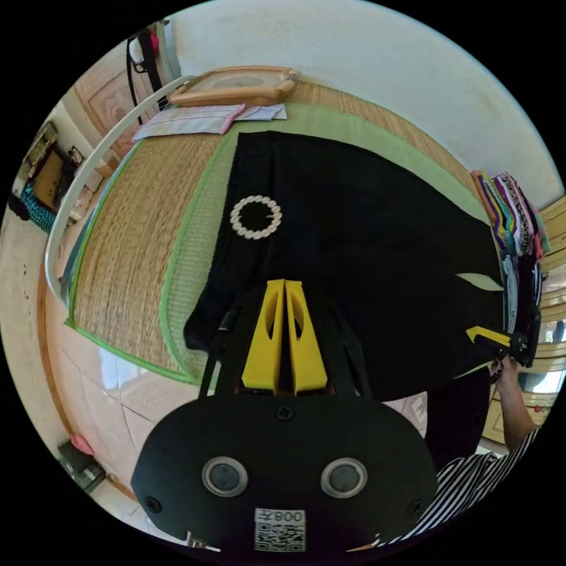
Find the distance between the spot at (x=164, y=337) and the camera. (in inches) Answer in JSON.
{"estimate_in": 9.1}
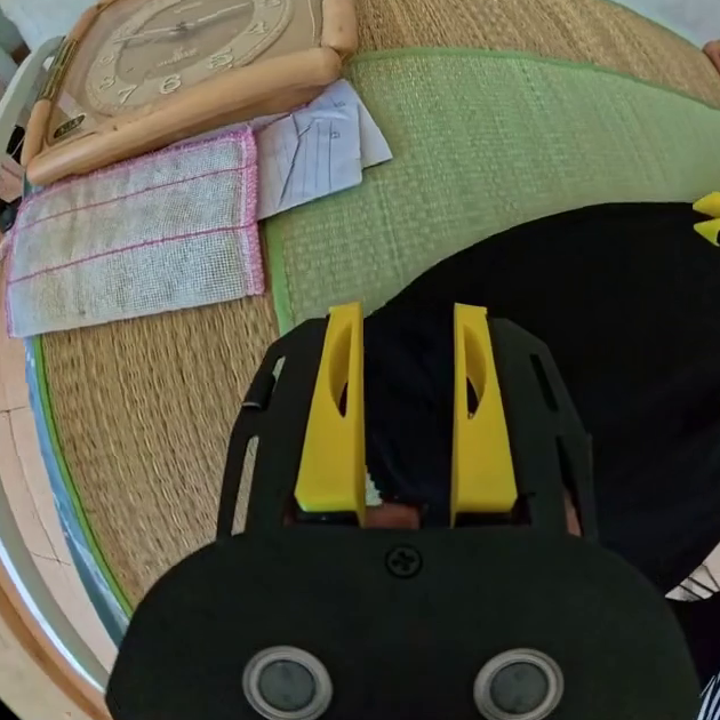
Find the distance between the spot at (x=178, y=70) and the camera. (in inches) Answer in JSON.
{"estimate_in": 9.8}
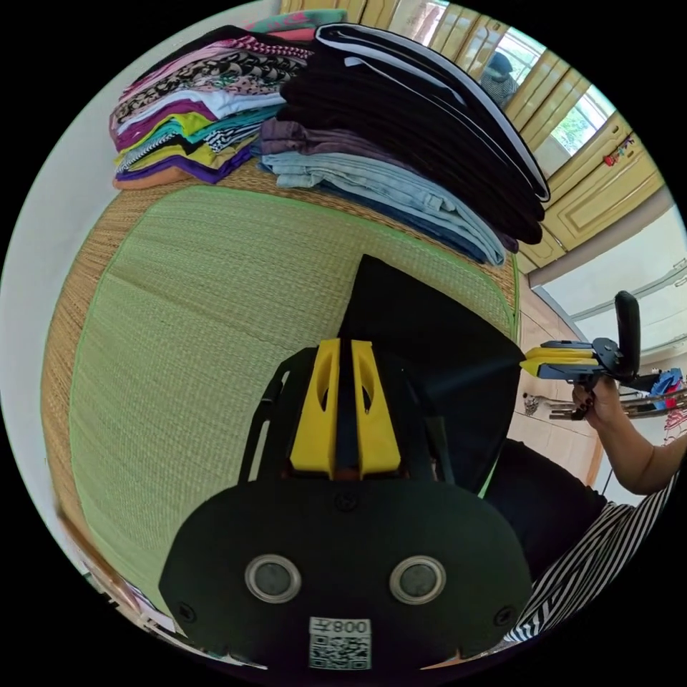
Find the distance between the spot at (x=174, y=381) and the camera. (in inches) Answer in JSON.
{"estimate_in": 8.7}
